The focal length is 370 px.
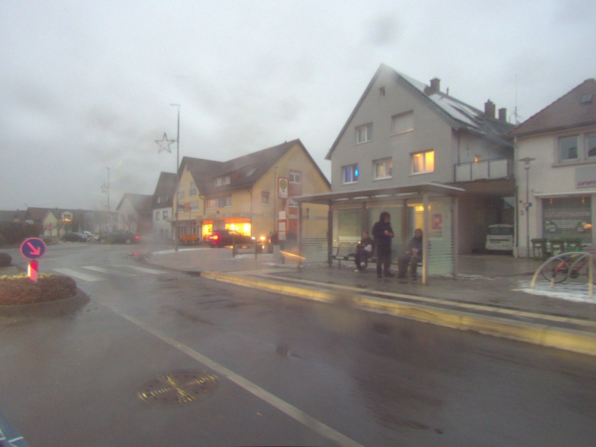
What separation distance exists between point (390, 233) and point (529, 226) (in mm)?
12968

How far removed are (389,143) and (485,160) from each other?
6276 mm

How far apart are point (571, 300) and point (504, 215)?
69.2ft

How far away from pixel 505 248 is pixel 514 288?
14.9m

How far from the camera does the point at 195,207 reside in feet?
170

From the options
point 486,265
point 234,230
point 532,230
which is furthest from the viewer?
point 234,230

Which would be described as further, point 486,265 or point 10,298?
point 486,265

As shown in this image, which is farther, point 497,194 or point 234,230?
point 234,230

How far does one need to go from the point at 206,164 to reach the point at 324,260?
46.5 metres

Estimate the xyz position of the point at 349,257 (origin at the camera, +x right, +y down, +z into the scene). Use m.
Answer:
(1.61, 1.06, 11.85)

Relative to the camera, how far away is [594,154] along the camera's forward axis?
1810cm

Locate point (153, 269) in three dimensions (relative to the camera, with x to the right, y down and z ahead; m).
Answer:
(-5.42, 1.68, 13.65)

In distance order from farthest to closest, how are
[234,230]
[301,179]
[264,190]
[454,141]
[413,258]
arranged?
[234,230]
[301,179]
[264,190]
[454,141]
[413,258]

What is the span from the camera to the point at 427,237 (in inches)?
348

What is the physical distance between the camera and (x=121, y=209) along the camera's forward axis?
3057 inches

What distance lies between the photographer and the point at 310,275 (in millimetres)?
10802

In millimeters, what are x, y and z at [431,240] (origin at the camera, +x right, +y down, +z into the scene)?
(3137, 397, 8967)

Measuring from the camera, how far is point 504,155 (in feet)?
89.2

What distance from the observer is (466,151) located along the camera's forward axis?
23324 mm

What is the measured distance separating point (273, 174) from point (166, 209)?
2893cm

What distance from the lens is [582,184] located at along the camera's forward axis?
59.9 ft

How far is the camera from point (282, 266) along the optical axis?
43.7 ft

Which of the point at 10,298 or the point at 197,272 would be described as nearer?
the point at 10,298
